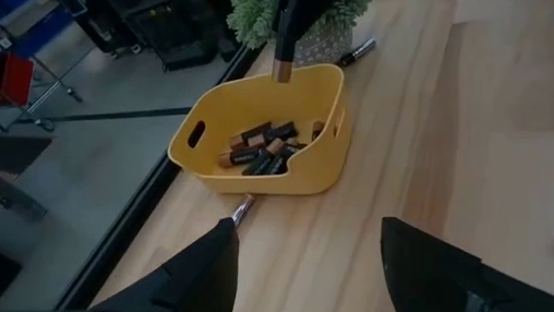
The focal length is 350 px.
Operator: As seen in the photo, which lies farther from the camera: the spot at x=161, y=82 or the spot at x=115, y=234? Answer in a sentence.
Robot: Of the spot at x=161, y=82 and the spot at x=115, y=234, the one farther from the camera is the spot at x=161, y=82.
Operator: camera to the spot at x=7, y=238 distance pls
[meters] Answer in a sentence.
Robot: The distance from the camera to the spot at x=7, y=238 is 2.26 metres.
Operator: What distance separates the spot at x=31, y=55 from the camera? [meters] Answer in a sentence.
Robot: The z-distance from the camera to the spot at x=31, y=55 is 3.61 metres.
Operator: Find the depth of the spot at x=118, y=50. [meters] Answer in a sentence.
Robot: The spot at x=118, y=50 is at a depth of 3.76 metres.
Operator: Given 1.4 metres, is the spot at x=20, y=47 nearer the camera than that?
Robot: no
